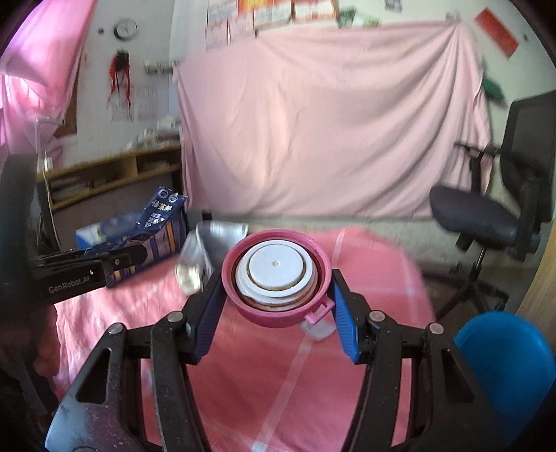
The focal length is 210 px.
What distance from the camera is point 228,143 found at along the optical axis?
1213 millimetres

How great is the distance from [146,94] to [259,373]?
1707 mm

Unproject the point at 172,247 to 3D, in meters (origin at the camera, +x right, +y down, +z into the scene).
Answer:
(-0.182, 0.045, 0.353)

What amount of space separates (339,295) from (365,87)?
3.591 feet

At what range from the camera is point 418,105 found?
0.736 m

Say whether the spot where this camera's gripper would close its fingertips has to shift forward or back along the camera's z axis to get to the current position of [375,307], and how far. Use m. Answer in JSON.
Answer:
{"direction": "forward", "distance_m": 0.058}

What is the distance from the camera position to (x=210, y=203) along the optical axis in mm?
1391

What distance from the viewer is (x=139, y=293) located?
0.747ft

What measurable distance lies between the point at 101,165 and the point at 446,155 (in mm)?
1769

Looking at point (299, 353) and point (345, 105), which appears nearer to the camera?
point (299, 353)

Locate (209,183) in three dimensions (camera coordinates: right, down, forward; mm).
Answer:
(-423, -253, 1335)

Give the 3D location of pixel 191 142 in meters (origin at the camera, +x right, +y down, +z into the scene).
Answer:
(-0.526, -0.515, 1.235)

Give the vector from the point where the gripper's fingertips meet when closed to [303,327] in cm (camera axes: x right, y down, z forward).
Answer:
(2.6, 5.9, 4.9)

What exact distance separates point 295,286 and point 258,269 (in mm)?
20

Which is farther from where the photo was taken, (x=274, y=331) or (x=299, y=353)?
(x=274, y=331)

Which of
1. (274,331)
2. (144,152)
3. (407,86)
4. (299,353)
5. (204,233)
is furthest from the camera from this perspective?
(144,152)

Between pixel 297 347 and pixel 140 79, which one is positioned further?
pixel 140 79

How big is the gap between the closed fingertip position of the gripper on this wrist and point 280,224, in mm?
1205

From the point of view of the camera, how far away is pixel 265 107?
106.8 centimetres

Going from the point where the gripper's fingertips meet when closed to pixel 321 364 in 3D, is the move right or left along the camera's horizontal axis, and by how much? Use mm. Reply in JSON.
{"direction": "right", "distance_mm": 36}

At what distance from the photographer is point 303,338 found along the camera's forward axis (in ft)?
0.544

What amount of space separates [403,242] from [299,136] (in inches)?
32.55

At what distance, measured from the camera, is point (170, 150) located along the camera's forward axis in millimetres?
1170

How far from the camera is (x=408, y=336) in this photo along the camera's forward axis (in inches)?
2.48

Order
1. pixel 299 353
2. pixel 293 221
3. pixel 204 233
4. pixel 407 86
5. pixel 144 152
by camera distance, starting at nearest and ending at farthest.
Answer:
pixel 299 353
pixel 204 233
pixel 407 86
pixel 144 152
pixel 293 221

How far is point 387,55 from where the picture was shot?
70.3cm

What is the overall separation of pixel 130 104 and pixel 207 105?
0.576 metres
